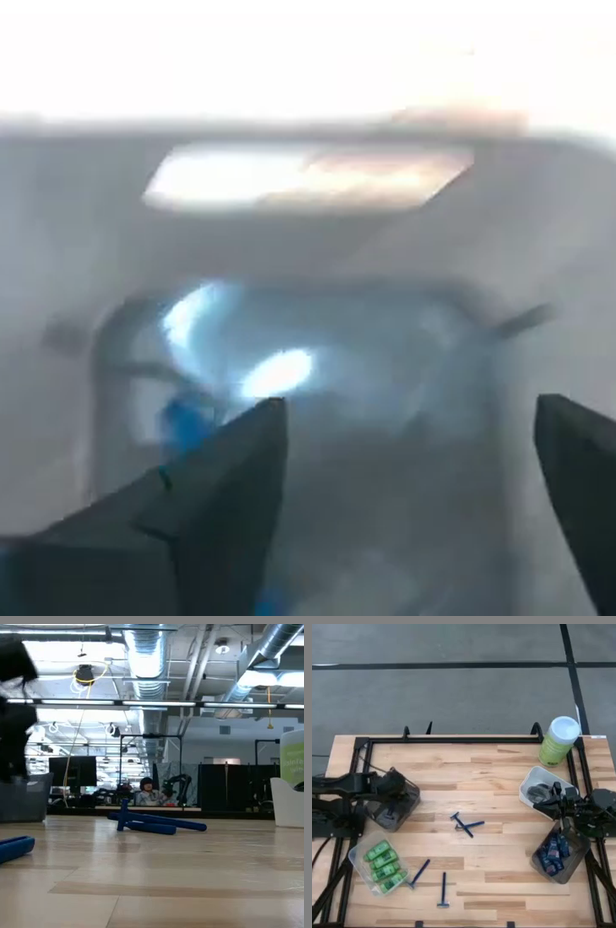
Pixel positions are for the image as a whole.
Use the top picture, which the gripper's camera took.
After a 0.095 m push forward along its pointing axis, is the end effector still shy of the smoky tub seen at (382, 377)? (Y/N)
N
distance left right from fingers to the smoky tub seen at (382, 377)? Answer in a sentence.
The side offset from the fingertips to the smoky tub seen at (382, 377) works out to 0.006 m left.
